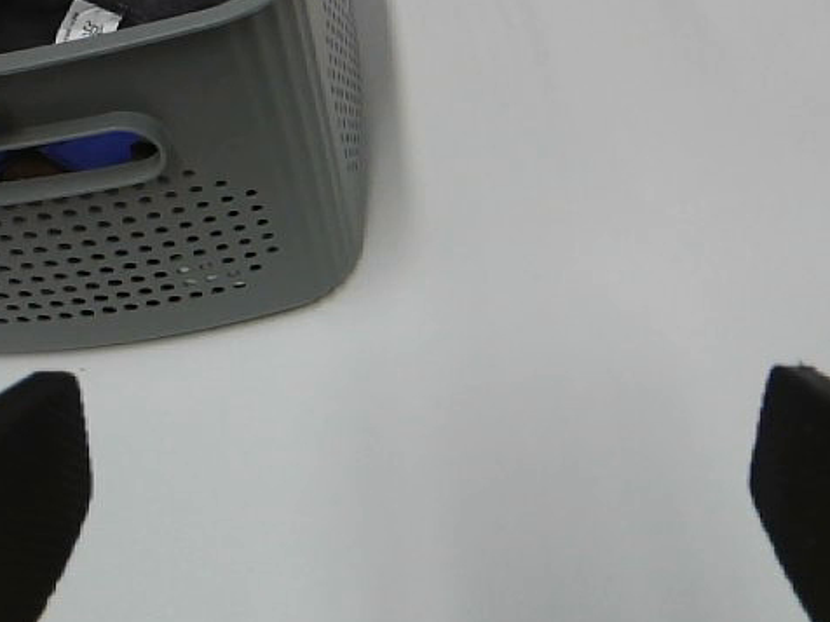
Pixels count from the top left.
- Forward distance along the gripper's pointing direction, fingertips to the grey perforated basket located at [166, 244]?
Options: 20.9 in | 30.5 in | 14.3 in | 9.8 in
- 9.8 in
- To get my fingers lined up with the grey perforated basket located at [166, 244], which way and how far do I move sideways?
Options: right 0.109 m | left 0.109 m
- left 0.109 m
